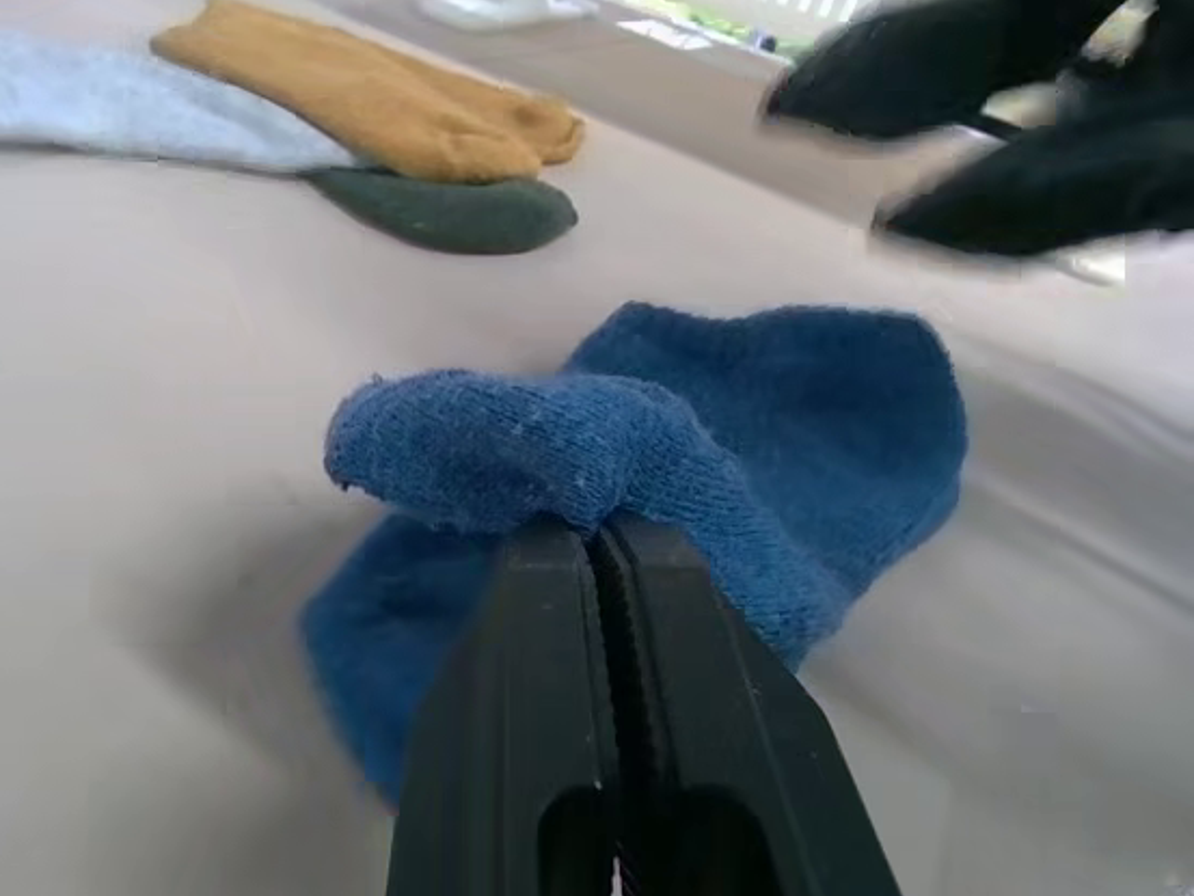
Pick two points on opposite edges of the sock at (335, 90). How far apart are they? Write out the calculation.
Real size ~ 16.3 cm
Edges: (161, 34), (553, 161)
Size in pixels = sqrt((553 - 161)**2 + (161 - 34)**2) = 412 px
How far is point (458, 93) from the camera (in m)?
0.364
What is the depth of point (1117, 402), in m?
0.283
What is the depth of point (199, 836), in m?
0.112
